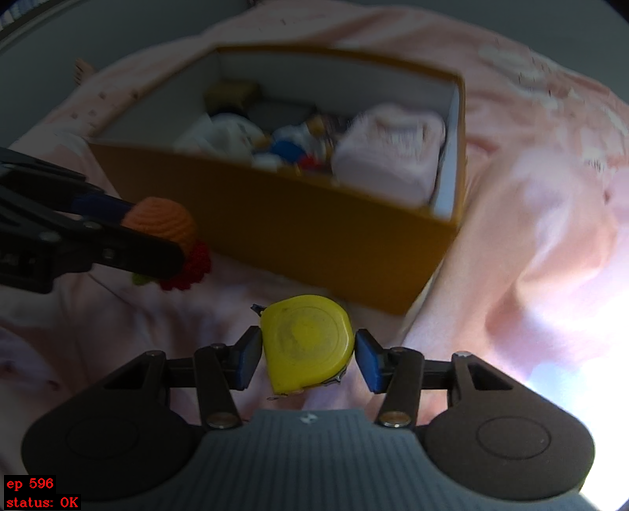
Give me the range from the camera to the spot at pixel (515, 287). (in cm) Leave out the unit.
14.1
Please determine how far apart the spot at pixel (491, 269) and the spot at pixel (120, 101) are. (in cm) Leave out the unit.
58.4
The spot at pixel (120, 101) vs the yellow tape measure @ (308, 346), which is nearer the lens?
yellow tape measure @ (308, 346)
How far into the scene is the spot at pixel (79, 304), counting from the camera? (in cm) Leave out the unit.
22.9
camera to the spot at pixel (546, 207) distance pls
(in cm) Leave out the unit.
14.5
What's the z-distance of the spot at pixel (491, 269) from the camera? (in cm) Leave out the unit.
16.6
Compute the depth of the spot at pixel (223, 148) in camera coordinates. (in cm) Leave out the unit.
23.9
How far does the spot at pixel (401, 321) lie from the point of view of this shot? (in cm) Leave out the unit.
21.6
